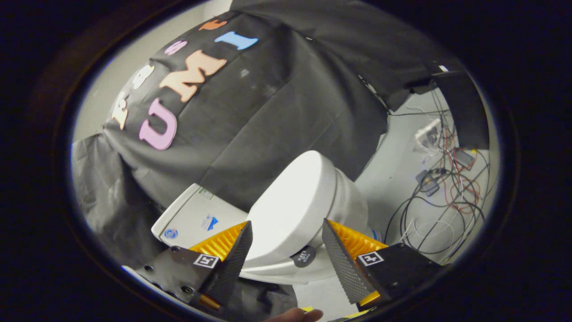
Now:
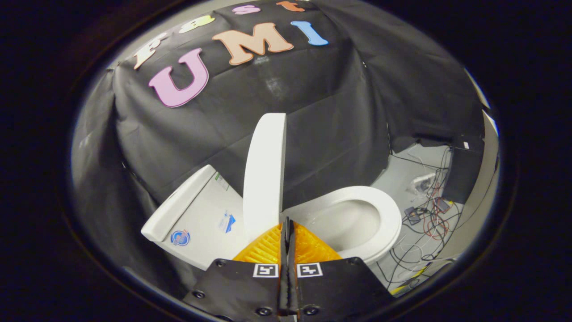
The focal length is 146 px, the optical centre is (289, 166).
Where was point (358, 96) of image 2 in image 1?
[314, 72]
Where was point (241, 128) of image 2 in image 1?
[216, 145]
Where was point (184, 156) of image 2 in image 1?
[185, 182]
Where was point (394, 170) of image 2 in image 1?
[397, 131]
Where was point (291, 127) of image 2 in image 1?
[257, 129]
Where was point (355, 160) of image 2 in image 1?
[342, 137]
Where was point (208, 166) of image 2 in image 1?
[193, 184]
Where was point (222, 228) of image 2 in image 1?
[204, 227]
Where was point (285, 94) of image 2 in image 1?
[239, 104]
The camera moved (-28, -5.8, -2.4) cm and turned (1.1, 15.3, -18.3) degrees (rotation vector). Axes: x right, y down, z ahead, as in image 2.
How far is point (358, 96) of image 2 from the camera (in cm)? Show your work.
Same point in image 1: (314, 72)
Lens distortion: too large to triangulate
Depth by eye: about 73.9 cm
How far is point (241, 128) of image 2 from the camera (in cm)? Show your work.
Same point in image 1: (216, 145)
Lens distortion: too large to triangulate
Depth by eye: about 59.7 cm
